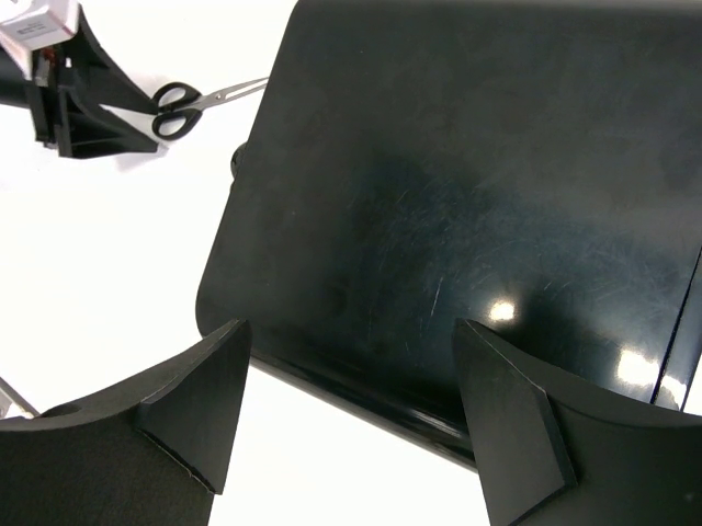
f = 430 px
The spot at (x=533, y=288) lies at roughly 14.3 cm from the camera.
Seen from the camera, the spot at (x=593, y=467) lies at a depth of 6.5 cm.
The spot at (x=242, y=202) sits 19.1 cm from the camera.
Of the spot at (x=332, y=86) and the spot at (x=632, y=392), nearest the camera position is the spot at (x=632, y=392).
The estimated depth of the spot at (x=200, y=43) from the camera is 47.2 cm.
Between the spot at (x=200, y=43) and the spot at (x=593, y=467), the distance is 53.6 cm.
